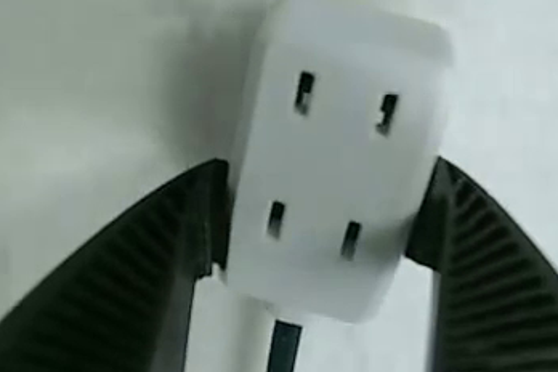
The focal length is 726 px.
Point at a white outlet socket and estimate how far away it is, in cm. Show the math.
Position in the image: (340, 151)
Endpoints: (303, 313), (365, 7)
Span in the image = sqrt((365 - 303)^2 + (313 - 7)^2) = 312 px
Actual span ≈ 5.6 cm
Distance from the camera = focal length * actual span / span in the image = 726 * 5.6 / 312 = 13.0 cm
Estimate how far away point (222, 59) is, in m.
0.153
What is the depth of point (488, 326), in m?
0.094
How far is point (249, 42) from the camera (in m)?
0.152
